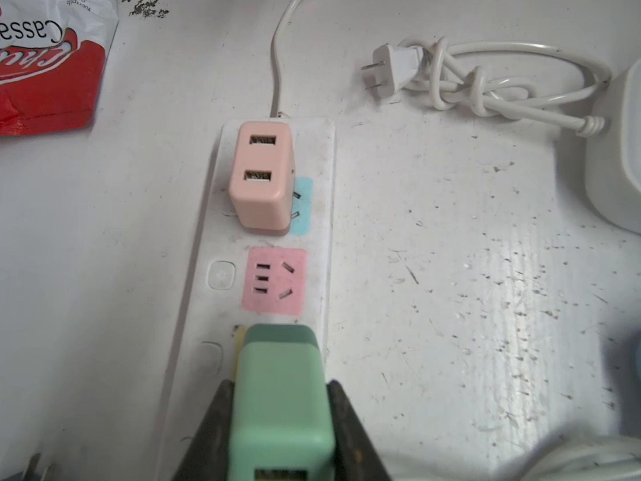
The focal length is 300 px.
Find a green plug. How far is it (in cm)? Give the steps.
Location: (282, 433)
Edge pixels: (232, 409), (330, 412)
Span in the image = sqrt((330 - 232)^2 + (412 - 409)^2) = 98 px
Real span: about 2.4 cm
Distance = focal length * real span / span in the image = 300 * 2.4 / 98 = 7.3 cm
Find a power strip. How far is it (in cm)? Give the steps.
Location: (235, 253)
Edge pixels: (189, 295), (326, 325)
Span in the image = sqrt((326 - 189)^2 + (325 - 295)^2) = 140 px
Real span: about 7.9 cm
Distance = focal length * real span / span in the image = 300 * 7.9 / 140 = 16.9 cm
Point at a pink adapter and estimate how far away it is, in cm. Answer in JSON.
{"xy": [264, 169], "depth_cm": 13.8}
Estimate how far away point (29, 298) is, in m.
0.228
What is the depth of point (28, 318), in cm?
22.3
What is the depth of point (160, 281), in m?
0.213
